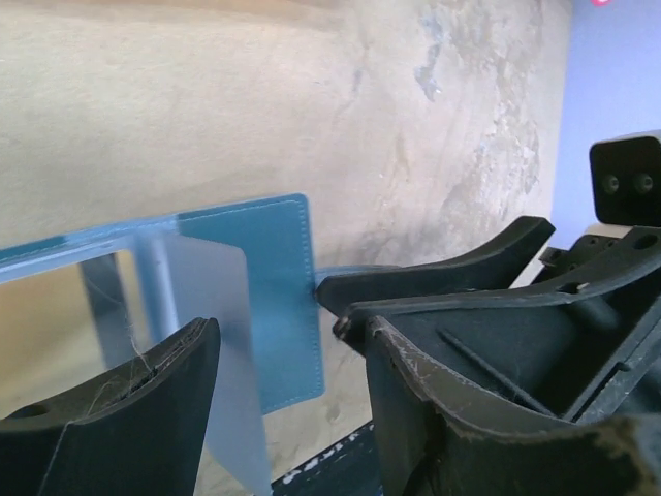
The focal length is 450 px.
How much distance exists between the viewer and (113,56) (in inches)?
6.26

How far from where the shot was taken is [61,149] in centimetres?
15.0

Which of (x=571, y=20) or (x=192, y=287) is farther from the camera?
(x=571, y=20)

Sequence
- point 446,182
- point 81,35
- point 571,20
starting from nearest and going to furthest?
point 81,35
point 446,182
point 571,20

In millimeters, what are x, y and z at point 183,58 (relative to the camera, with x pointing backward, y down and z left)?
(-180, -78, 61)

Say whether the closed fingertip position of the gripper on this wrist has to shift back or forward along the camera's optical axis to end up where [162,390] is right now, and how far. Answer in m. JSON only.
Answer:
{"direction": "back", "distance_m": 0.059}

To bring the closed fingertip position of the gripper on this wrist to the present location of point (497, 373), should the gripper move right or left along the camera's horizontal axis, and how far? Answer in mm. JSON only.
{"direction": "right", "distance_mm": 71}

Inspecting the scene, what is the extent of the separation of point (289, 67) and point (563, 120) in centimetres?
50.6

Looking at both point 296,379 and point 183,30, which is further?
point 296,379

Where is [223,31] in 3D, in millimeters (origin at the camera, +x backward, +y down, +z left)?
(-193, -95, 47)

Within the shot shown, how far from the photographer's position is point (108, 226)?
16.5 centimetres

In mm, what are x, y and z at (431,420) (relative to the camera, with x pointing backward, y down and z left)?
(-71, 27, -16)

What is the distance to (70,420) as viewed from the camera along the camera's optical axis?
6.2cm

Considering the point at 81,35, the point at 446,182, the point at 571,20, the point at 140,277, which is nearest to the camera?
the point at 81,35

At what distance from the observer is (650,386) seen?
178mm

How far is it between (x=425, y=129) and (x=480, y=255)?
14.5 centimetres

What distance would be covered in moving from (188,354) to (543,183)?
0.56m

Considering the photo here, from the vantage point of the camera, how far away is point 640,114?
0.55 metres

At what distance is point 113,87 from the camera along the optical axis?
16.0cm

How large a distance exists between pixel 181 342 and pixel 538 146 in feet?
1.74

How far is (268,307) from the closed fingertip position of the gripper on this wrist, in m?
0.05

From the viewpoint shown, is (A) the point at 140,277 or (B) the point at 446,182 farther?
(B) the point at 446,182

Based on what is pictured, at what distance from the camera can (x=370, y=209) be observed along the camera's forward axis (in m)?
0.29

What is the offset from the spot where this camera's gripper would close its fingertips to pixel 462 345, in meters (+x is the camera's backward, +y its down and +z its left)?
(-0.007, 0.007, -0.059)

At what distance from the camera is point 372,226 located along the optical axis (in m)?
0.30

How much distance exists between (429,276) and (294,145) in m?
0.10
